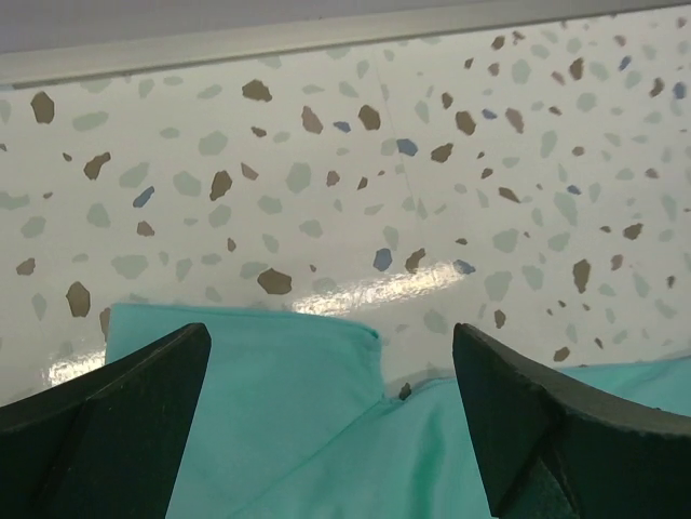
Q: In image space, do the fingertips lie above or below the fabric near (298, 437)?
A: In the picture, the fingertips are above the fabric near (298, 437).
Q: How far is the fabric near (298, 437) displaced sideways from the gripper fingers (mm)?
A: For the fabric near (298, 437): 24 mm left.
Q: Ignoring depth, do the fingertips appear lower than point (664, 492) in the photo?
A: No.
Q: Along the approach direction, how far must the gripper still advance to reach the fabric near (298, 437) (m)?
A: Estimated 0.01 m.
